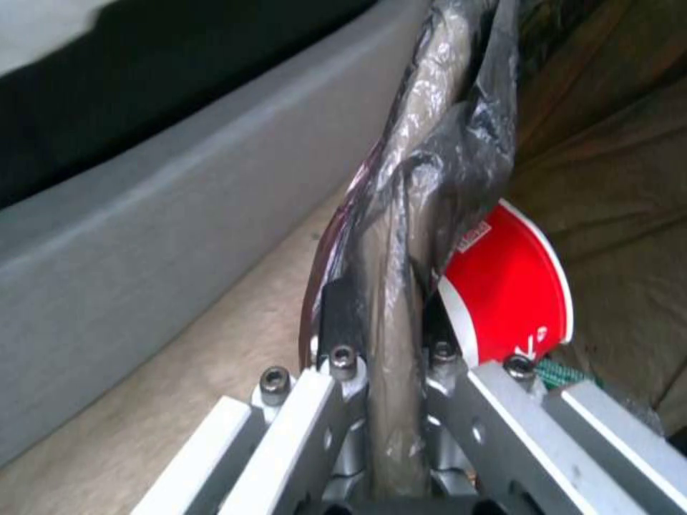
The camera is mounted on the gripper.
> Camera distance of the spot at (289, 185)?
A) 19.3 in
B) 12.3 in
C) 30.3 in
A
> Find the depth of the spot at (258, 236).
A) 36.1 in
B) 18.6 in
B
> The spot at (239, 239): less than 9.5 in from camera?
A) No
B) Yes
A
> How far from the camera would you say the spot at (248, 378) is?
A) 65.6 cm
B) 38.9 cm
B
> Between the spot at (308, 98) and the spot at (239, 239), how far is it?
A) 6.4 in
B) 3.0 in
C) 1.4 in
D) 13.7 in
A
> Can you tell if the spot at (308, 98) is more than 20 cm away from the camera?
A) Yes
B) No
A
